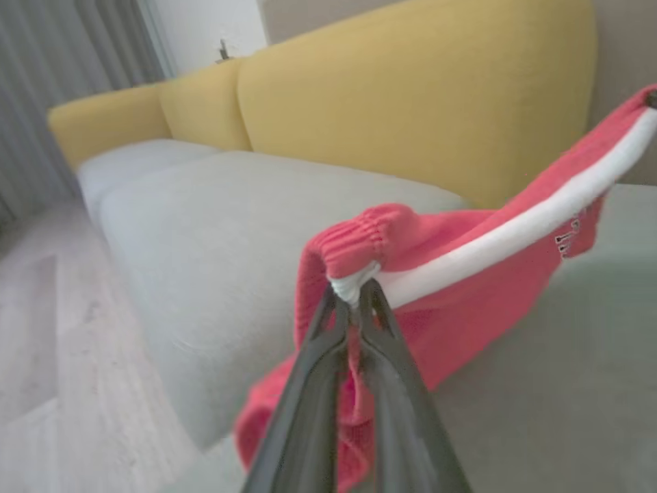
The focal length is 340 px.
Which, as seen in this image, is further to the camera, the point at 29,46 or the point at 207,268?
the point at 29,46

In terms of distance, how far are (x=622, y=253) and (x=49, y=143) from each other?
3.414m

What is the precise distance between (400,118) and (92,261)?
147.3cm

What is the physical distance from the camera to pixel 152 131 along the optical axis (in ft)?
7.296

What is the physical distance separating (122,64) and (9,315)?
231.3 centimetres

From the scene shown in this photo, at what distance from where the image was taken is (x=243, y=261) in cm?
48.4

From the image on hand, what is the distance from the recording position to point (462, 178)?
64.8 centimetres

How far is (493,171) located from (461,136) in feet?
0.292

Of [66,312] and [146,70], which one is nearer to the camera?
[66,312]

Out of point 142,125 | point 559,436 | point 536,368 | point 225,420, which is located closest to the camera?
point 559,436

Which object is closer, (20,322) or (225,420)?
(225,420)

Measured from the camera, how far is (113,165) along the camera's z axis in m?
1.569

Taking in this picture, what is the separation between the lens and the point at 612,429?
0.165 meters

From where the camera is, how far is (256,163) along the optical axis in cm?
102.7

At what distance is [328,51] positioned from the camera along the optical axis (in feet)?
2.775

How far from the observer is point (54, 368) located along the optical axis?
923 mm

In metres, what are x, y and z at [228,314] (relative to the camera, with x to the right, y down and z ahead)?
(-0.120, 0.083, 0.409)

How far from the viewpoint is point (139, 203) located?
870mm

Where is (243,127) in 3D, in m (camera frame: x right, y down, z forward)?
(-0.339, -0.484, 1.403)

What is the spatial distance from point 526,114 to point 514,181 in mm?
116

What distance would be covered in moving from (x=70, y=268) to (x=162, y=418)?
113.4 centimetres

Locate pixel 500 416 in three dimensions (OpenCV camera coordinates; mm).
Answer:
(104, 103, 190)

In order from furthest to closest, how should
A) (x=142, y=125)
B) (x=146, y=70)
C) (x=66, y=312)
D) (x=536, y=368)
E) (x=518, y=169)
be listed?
(x=146, y=70) > (x=142, y=125) > (x=66, y=312) > (x=518, y=169) > (x=536, y=368)
